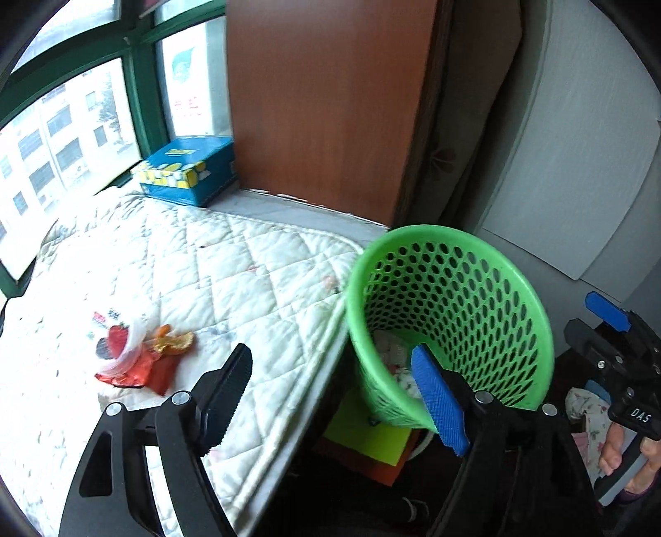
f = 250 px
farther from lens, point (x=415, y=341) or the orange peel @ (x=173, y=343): point (x=415, y=341)
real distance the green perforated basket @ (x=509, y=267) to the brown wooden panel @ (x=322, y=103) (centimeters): 34.5
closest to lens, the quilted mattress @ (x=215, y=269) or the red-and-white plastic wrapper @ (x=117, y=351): red-and-white plastic wrapper
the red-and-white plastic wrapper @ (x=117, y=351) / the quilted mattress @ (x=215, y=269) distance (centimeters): 17.6
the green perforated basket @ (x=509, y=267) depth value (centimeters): 29.5
